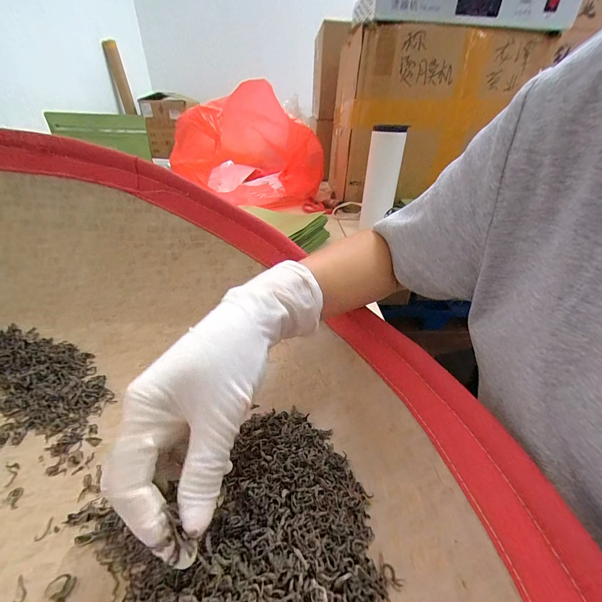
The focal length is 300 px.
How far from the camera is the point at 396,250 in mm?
289

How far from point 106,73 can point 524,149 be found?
2.698m

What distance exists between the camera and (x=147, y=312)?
1.213 feet

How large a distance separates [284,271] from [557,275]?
17.4 centimetres

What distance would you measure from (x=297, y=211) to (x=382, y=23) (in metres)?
0.422

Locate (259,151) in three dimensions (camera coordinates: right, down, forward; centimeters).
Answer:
(-13.8, -50.4, 100.5)

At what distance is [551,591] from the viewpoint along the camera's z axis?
0.154 m

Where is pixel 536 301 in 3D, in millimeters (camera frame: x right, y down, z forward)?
(153, 0, 194)

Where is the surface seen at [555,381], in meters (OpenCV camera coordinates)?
(0.161, 0.051, 0.189)

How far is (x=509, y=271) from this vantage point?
8.74 inches

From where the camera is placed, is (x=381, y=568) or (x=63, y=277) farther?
(x=63, y=277)

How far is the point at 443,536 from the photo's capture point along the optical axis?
0.626ft

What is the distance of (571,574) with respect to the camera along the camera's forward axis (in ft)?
0.504

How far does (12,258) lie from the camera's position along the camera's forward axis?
0.363 meters

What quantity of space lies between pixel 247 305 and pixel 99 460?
181 mm

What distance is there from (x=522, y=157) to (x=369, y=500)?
0.831 ft

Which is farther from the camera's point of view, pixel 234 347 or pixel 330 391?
pixel 330 391

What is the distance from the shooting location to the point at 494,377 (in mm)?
236

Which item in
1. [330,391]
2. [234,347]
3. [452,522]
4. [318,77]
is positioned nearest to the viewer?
[234,347]

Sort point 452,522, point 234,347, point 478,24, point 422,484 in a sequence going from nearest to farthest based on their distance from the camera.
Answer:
point 234,347 → point 452,522 → point 422,484 → point 478,24

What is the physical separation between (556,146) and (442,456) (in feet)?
0.701

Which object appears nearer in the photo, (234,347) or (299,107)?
(234,347)

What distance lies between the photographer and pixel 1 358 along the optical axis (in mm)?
313
